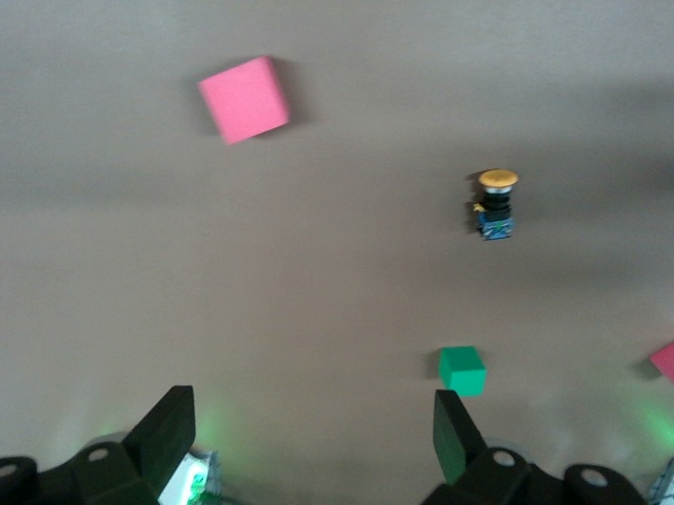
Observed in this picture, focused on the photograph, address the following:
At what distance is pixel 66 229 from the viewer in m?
0.47

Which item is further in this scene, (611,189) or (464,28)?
(611,189)

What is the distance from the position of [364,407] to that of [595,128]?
499 mm

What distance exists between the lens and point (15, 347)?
55.0cm

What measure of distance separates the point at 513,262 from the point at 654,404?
0.43 meters

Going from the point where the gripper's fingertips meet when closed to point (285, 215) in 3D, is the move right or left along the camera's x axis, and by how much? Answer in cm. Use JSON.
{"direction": "left", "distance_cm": 5.4}

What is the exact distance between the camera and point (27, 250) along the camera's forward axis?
48.4cm

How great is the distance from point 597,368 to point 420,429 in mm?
300

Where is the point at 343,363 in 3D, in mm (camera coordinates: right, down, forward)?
(5, 157, 603)

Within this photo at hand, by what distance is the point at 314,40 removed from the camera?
398 millimetres

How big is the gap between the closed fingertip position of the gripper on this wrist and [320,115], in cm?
34.2

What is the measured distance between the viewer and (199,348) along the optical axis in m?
0.57

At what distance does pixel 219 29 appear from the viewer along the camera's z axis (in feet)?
1.27

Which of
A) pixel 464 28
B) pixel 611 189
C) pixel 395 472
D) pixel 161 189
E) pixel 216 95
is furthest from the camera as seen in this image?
pixel 395 472

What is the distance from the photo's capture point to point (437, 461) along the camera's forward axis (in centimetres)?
73.1

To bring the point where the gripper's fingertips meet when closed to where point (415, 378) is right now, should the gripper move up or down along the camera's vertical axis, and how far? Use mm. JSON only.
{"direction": "down", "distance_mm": 124}

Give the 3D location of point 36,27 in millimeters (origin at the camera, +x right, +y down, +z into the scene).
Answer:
(-283, -214, 378)

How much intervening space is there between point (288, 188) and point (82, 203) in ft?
0.77

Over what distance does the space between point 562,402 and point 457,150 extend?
1.594 ft

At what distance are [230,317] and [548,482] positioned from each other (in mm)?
491

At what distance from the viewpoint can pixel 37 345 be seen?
552mm

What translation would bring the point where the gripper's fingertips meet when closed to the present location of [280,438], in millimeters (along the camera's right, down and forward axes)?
(-88, 238, 508)

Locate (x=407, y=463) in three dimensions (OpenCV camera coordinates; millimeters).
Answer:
(119, 370, 727)

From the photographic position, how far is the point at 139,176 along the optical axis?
450 mm

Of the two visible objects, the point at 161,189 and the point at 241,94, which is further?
the point at 161,189

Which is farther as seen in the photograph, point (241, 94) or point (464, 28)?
point (464, 28)

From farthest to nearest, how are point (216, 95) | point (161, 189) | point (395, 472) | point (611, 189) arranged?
point (395, 472), point (611, 189), point (161, 189), point (216, 95)
